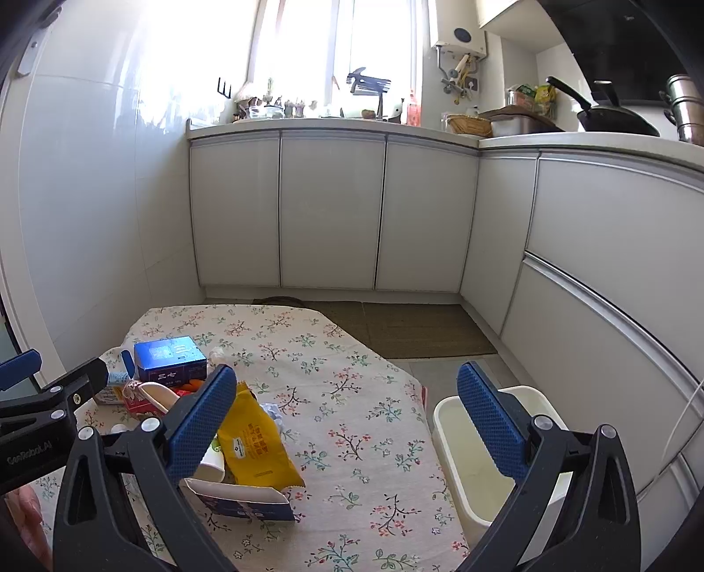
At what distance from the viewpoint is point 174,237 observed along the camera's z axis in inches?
35.31

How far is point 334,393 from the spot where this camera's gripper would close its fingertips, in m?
0.287

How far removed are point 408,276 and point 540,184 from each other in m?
0.680

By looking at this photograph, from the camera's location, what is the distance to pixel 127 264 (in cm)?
62.7

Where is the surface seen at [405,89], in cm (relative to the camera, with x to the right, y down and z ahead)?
(37.1, -126.1, 132.8)

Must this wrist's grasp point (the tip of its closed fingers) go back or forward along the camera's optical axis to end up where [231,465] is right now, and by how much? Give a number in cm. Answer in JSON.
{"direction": "forward", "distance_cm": 9.6}

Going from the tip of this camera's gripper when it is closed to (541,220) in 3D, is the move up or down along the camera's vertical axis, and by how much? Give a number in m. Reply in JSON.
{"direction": "up", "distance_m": 0.243}

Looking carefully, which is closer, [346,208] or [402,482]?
[402,482]

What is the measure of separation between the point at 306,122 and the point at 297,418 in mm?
969

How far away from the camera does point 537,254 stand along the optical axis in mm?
651

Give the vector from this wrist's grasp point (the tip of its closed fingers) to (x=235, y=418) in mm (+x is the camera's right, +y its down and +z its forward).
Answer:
(-123, 102, 126)

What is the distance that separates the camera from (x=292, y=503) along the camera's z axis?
0.224m

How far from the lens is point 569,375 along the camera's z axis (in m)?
0.487

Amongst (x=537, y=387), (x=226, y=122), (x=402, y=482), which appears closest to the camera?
(x=402, y=482)

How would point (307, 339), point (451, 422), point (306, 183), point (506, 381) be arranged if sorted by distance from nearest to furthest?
point (451, 422) < point (307, 339) < point (506, 381) < point (306, 183)

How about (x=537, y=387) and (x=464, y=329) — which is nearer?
(x=537, y=387)

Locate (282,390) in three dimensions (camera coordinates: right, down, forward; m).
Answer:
(-0.098, 0.151, 0.386)

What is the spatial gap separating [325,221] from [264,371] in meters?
0.751

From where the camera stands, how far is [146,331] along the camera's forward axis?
473 millimetres

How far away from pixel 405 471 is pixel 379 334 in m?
0.756

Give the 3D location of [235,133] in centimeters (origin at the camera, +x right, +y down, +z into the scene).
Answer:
(-43.8, -62.4, 87.4)

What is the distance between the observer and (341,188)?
99.3 cm

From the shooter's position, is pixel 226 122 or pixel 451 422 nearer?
pixel 451 422

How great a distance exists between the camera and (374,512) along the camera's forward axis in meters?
0.219

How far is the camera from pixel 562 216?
1.743 ft

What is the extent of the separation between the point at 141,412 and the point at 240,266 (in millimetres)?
943

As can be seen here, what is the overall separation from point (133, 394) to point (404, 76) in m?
1.933
